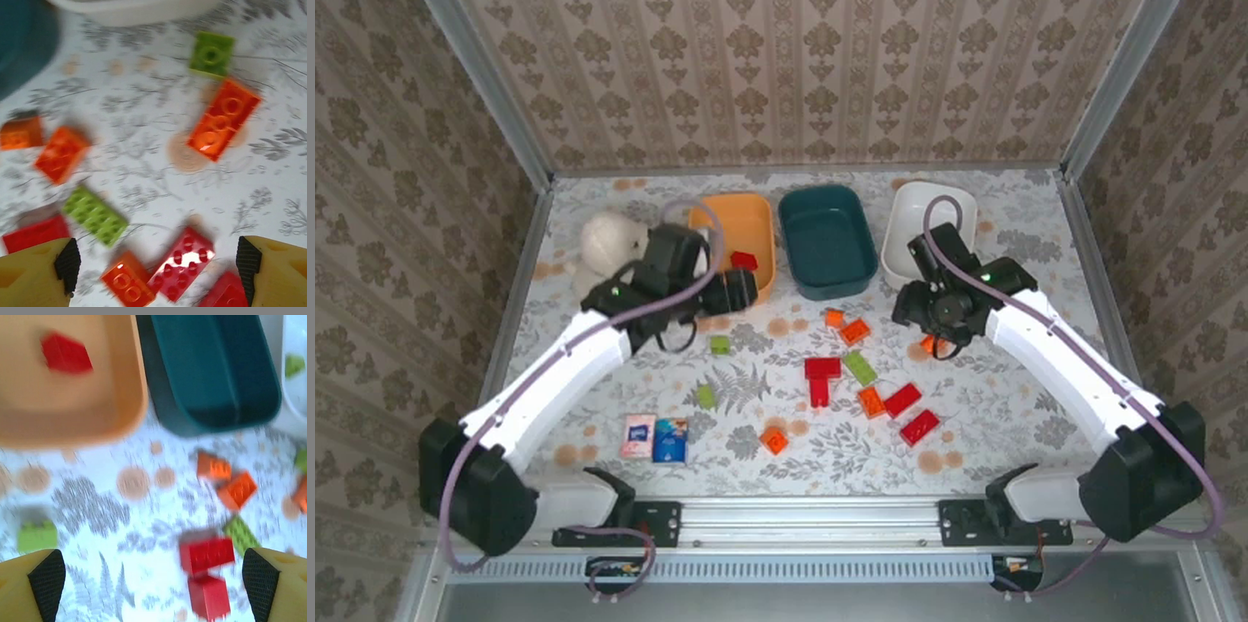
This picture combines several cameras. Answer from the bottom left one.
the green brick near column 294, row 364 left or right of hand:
Right.
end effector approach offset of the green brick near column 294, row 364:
0.365m.
